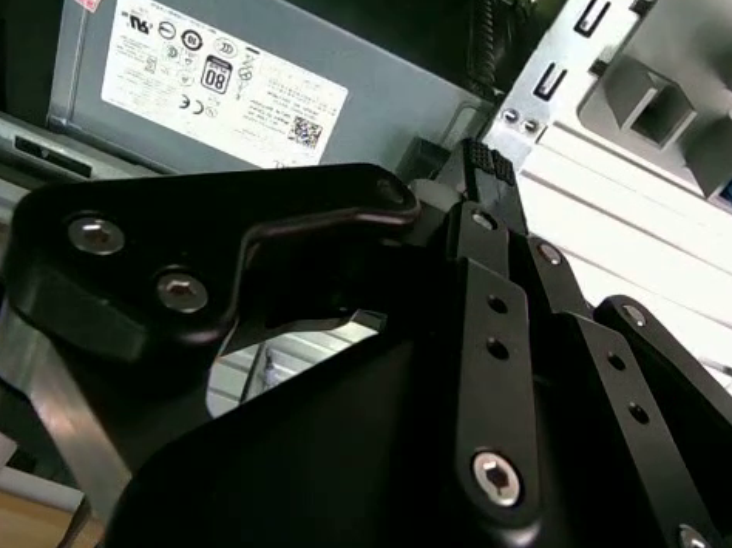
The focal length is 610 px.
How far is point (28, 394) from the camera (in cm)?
7.6
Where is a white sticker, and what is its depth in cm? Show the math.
Position in the image: (179, 73)
Opposite edges: (110, 42), (329, 136)
Size in the image = sqrt((329 - 110)**2 + (136 - 42)**2) = 238 px
Real size ~ 7.7 cm
Depth = focal length * real size / size in the image = 610 * 7.7 / 238 = 19.7 cm
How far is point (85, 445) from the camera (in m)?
0.067
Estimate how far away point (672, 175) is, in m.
0.393
